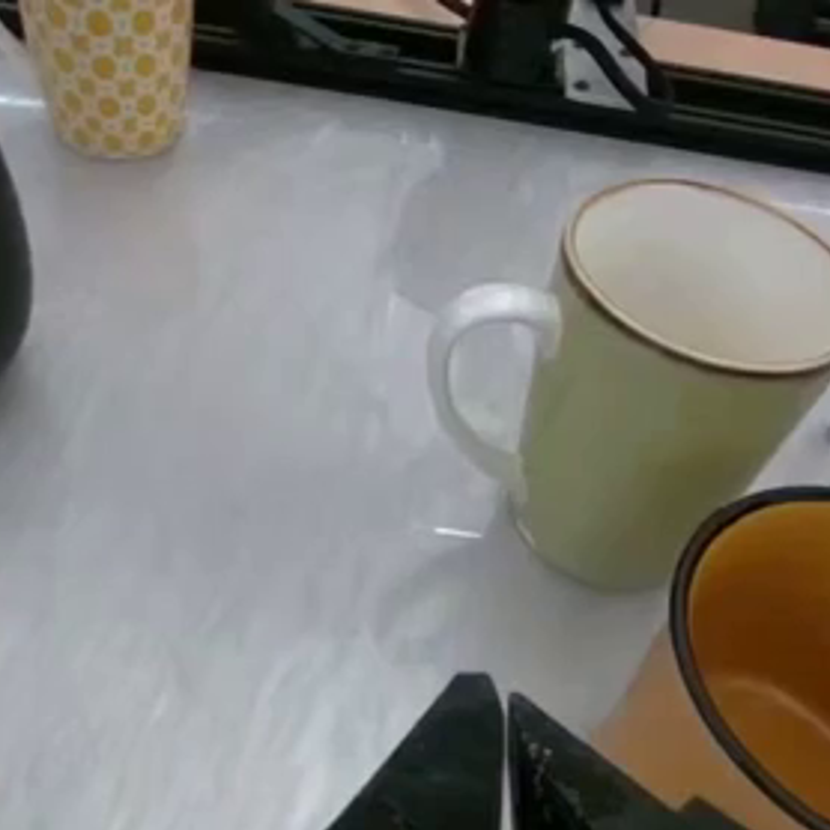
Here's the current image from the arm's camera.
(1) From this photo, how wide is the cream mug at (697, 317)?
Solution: roughly 85 mm
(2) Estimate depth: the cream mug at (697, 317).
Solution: Its depth is about 273 mm.
